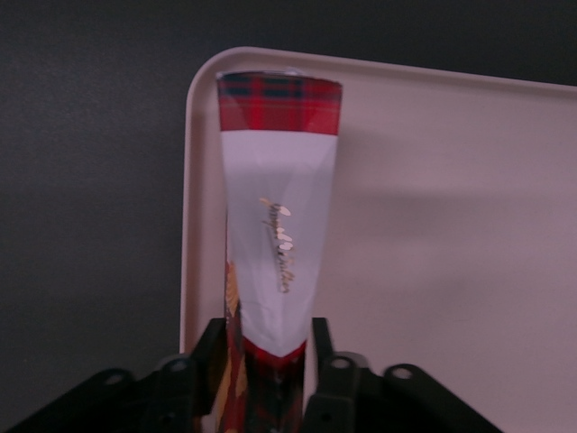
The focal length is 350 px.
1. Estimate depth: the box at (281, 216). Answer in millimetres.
116 mm.
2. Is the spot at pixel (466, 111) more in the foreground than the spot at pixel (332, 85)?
No.
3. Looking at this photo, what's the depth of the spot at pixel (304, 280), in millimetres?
120 mm.
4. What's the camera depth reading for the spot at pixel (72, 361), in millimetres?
225 mm.
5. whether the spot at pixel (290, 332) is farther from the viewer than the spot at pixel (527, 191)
No.
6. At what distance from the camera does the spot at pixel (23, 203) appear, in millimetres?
204 mm.
